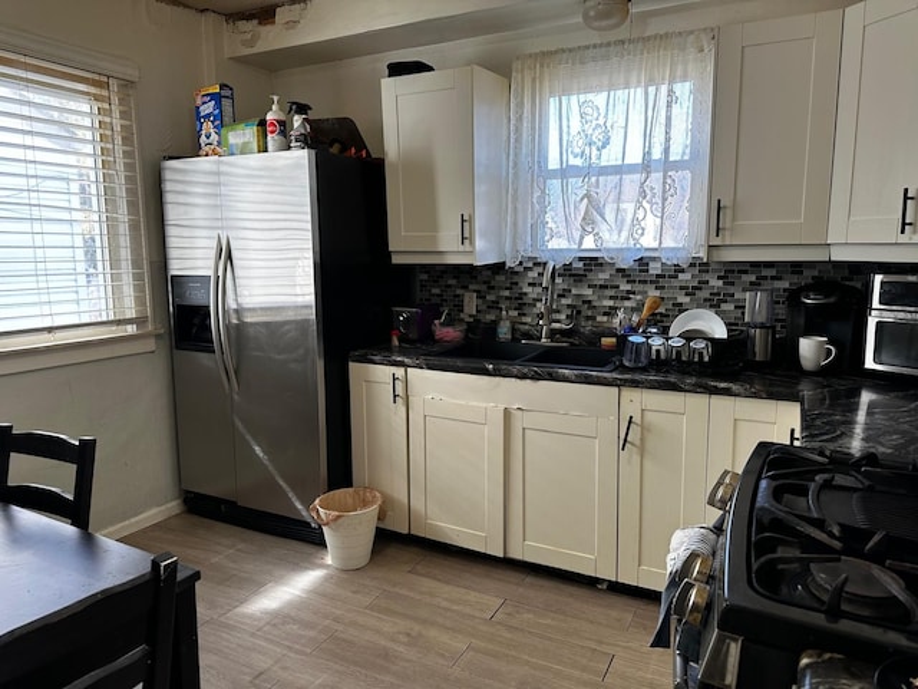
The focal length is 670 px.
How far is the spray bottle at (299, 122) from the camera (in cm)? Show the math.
Opposite edges: (299, 102), (299, 148)
Physical size ≈ 20.0 cm
Size in pixels = 148 − 102 = 46 px
Distance from the camera = focal length × physical size / size in pixels = 670 × 20.0 / 46 = 291.3 cm
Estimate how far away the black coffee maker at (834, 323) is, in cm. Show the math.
Opposite edges: (836, 280), (837, 370)
Physical size ≈ 32.2 cm
Size in pixels = √((837 − 836)² + (370 − 280)²) = 90 px
Distance from the camera = focal length × physical size / size in pixels = 670 × 32.2 / 90 = 239.7 cm
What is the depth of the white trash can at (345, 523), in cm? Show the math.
Opposite edges: (345, 487), (345, 570)
Physical size ≈ 33.9 cm
Size in pixels = 570 − 487 = 83 px
Distance from the camera = focal length × physical size / size in pixels = 670 × 33.9 / 83 = 273.7 cm
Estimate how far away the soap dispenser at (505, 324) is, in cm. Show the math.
Opposite edges: (504, 306), (504, 342)
Physical size ≈ 16.7 cm
Size in pixels = 342 − 306 = 36 px
Distance from the camera = focal length × physical size / size in pixels = 670 × 16.7 / 36 = 310.8 cm
